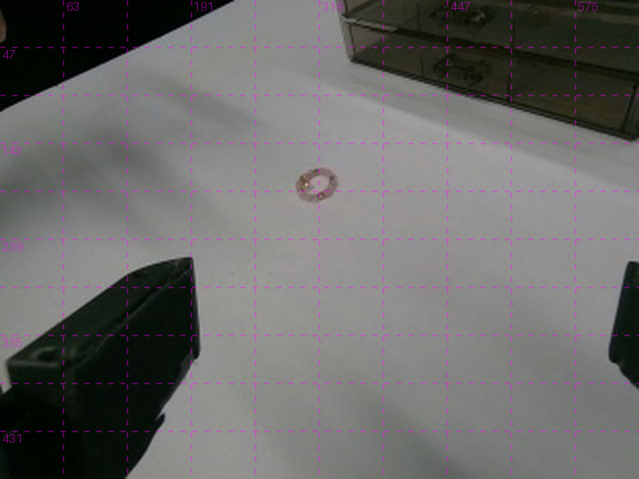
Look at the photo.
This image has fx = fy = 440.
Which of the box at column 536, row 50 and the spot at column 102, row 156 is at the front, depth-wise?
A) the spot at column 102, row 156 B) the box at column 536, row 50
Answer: B
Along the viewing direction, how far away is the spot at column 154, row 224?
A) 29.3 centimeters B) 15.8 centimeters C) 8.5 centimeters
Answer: A
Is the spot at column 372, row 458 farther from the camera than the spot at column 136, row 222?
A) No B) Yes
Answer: A
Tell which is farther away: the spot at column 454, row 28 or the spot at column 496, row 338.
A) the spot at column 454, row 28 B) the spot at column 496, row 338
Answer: A
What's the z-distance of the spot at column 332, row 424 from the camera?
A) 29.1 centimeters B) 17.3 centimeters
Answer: B
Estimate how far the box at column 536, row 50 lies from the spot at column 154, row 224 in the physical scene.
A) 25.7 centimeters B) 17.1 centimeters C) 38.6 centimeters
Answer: A
